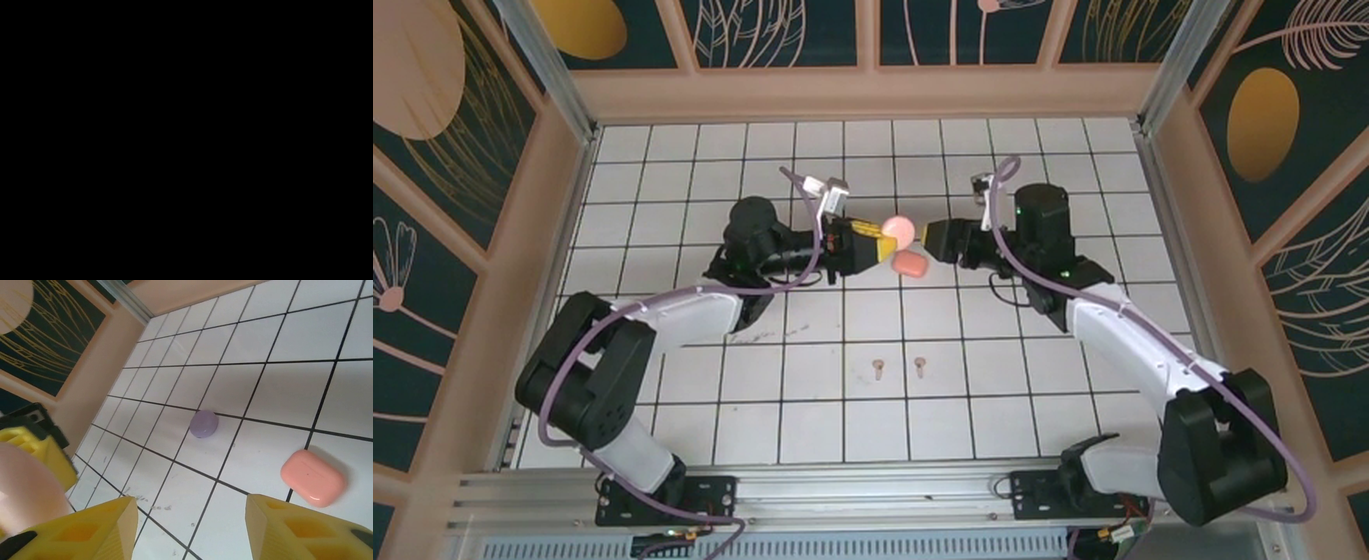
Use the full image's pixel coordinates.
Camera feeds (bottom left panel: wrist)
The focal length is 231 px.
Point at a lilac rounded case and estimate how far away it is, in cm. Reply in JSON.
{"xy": [204, 424], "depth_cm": 37.2}
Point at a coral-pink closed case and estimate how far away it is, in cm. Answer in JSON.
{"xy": [313, 478], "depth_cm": 23.3}
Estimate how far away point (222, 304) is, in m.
0.526
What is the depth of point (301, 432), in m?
0.282
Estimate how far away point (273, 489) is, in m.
0.273
